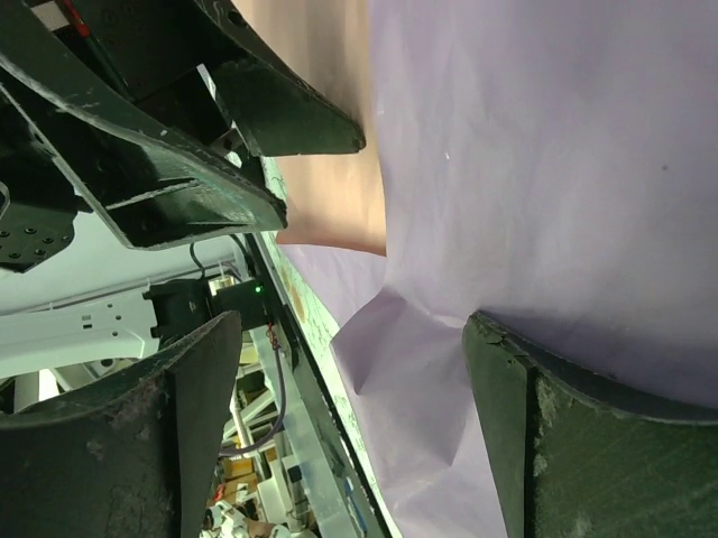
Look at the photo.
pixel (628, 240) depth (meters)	0.09
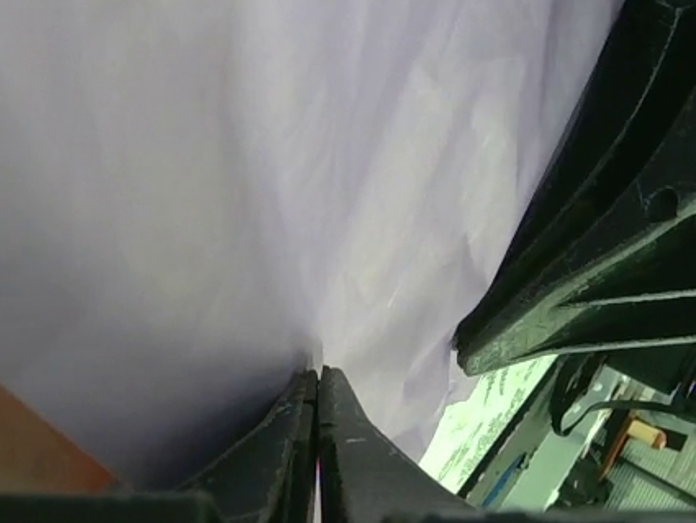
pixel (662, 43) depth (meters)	0.17
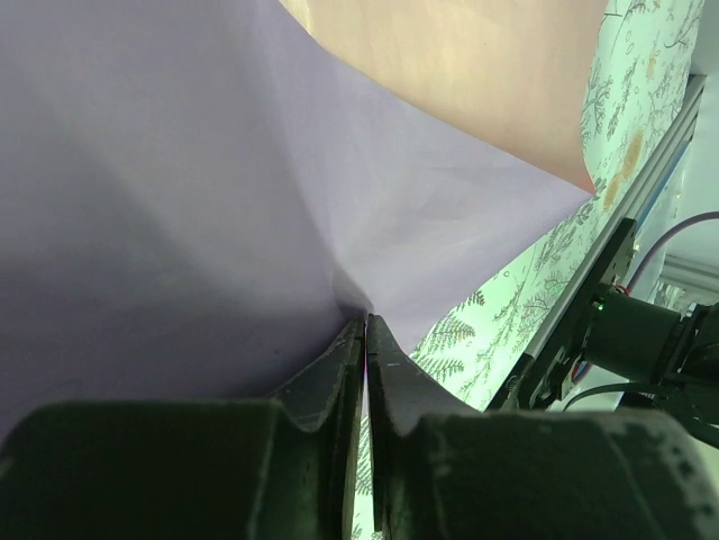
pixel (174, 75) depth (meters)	0.08
